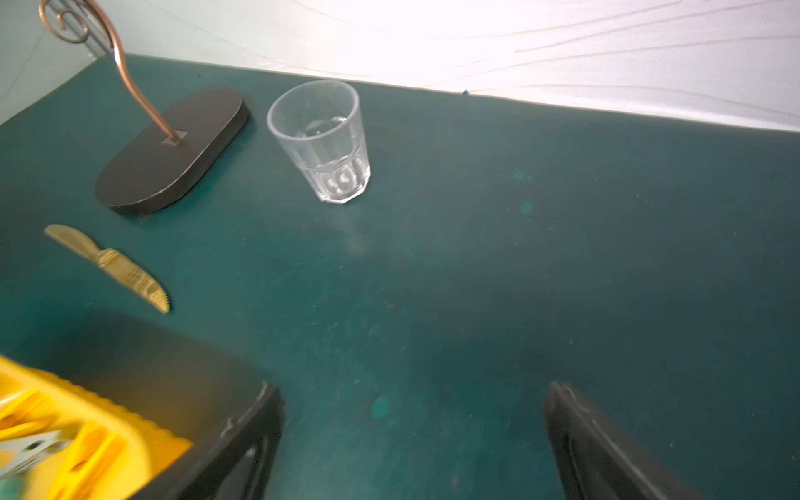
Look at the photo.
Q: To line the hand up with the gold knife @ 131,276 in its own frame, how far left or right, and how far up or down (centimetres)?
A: 29.1 centimetres to the left, then 7.0 centimetres down
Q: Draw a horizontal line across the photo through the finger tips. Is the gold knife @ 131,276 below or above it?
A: above
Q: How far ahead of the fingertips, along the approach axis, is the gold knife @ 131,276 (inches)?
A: 7.4 inches
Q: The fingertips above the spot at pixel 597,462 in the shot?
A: yes
